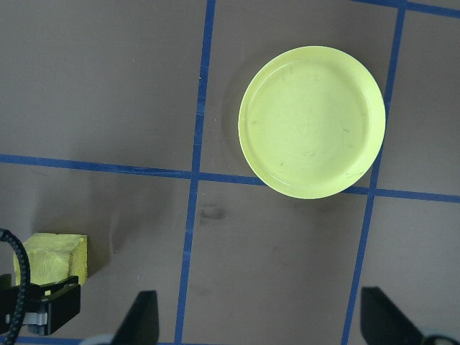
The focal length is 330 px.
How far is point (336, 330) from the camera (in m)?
0.475
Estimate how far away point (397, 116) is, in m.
0.433
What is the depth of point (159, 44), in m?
0.391
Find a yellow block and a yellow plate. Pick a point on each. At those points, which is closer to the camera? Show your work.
Yellow block: pixel (58, 256), depth ≈ 36.0 cm
Yellow plate: pixel (312, 118), depth ≈ 42.0 cm
Comparison: 36.0 < 42.0
Answer: yellow block
